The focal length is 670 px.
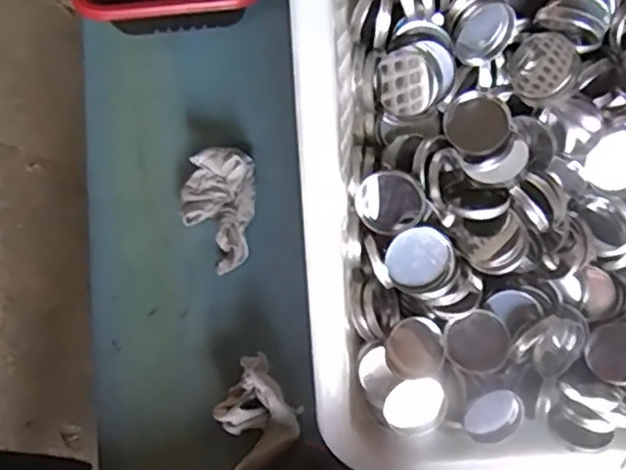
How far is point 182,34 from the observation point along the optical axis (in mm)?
556

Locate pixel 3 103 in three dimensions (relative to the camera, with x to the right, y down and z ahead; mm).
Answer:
(-619, -262, 1318)

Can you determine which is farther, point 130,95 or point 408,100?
point 130,95

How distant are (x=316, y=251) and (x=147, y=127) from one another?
249mm

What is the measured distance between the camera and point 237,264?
47.7 centimetres

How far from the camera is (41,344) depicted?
112.9 centimetres

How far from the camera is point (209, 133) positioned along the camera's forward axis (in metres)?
0.524

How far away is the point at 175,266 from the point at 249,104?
5.94 inches

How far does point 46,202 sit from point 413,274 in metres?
1.030

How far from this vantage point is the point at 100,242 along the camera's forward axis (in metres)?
0.489

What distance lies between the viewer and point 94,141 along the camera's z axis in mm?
521

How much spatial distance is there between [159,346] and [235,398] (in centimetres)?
6.9

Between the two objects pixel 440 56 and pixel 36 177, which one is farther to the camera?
pixel 36 177

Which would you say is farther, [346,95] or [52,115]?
[52,115]

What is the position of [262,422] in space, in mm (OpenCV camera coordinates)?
(-32, 119, 423)

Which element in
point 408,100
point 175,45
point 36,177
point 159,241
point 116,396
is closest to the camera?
point 408,100

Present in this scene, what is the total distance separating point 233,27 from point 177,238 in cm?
19.7

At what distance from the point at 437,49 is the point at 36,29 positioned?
128.0 centimetres

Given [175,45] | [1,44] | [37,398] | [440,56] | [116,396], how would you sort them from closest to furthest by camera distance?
[440,56], [116,396], [175,45], [37,398], [1,44]

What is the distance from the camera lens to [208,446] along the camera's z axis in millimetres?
427

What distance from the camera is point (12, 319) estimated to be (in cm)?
114.6

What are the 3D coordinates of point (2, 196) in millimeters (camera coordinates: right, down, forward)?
(-582, -73, 1235)

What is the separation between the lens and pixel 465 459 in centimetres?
38.4
